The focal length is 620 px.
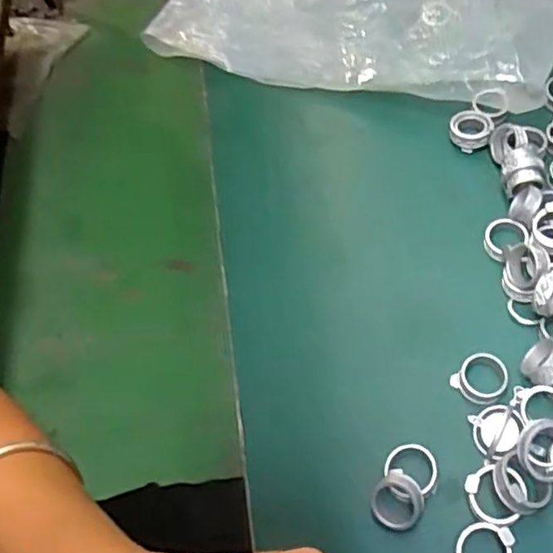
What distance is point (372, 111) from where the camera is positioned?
41.2 cm

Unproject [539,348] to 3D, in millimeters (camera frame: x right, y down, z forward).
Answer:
(138, 38, 305)

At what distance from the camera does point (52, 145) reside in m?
1.55

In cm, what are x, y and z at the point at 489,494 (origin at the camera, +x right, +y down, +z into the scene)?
(10.2, 10.2, 28.2)

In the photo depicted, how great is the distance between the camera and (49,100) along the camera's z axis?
1.61 metres

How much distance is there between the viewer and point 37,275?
4.967 feet

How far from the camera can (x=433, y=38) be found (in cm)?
39.8

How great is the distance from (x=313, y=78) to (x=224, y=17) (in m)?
0.10

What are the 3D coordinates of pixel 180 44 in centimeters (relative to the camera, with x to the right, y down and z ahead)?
(-6.4, -17.2, 47.9)

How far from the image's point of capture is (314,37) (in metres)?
0.45

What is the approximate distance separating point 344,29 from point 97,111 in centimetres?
120.9

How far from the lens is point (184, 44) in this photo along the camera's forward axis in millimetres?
477

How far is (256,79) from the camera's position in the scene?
0.46 metres

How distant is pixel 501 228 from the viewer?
349mm
